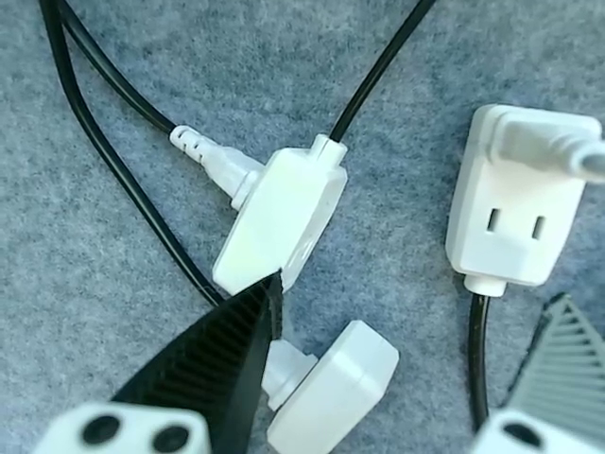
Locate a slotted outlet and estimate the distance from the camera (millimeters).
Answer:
[516, 221], 117 millimeters

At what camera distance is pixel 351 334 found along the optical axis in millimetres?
137

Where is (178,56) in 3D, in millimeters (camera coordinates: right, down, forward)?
(-42, -58, 145)

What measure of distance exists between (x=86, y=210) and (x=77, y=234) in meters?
0.011

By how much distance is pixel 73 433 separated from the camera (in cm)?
7.0

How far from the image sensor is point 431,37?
0.420ft

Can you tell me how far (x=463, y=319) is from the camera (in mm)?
146

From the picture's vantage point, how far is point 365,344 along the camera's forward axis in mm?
135

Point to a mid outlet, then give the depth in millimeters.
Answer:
(283,212), 120 millimeters

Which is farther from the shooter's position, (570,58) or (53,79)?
(53,79)

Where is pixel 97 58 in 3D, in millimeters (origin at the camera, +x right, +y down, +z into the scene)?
(-68, -57, 142)

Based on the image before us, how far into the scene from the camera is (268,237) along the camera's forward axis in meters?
0.123

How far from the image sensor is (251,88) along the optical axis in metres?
0.142

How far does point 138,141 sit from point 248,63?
0.050 metres

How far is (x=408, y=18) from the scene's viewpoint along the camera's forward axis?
12.3 cm

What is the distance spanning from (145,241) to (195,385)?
3.58 inches

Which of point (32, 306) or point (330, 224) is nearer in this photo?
point (330, 224)
